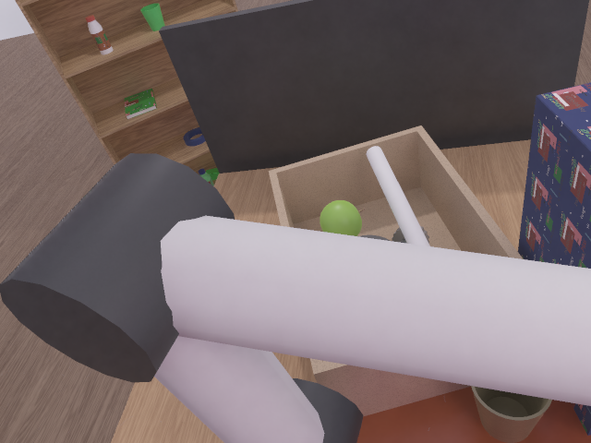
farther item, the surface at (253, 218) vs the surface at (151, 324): The surface at (253, 218).
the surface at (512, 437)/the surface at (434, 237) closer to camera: The surface at (512, 437).
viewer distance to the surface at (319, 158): 0.77 meters.
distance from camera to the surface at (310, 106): 0.91 meters.
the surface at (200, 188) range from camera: 0.27 meters.
